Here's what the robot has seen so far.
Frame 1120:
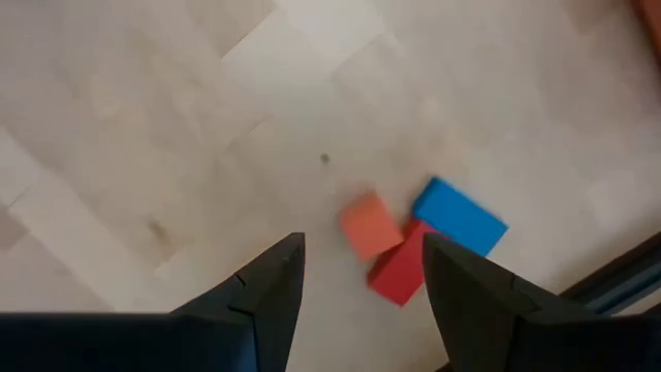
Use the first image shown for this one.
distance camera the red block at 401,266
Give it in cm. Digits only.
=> 23.0
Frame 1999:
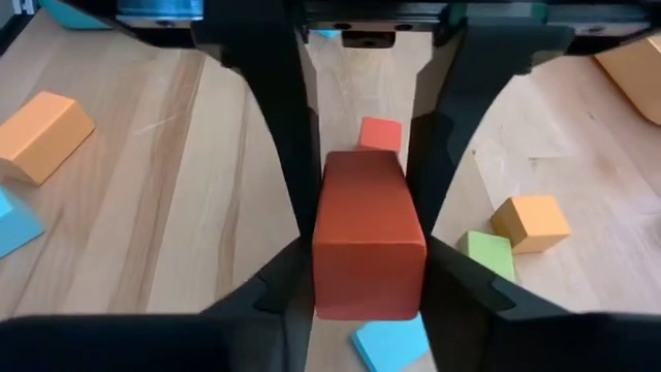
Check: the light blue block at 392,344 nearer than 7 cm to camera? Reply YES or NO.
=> NO
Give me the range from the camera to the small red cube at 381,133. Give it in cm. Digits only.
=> 24.4
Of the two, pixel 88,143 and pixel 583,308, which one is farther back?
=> pixel 88,143
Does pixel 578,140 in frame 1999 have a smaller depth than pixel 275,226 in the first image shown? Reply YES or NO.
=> NO
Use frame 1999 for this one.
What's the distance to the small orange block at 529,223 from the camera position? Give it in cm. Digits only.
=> 21.1
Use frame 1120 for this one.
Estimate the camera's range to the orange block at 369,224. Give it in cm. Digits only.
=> 20.7
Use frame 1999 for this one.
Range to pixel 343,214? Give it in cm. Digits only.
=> 9.9
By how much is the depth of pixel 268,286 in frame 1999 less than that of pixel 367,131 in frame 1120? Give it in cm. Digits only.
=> 15.4
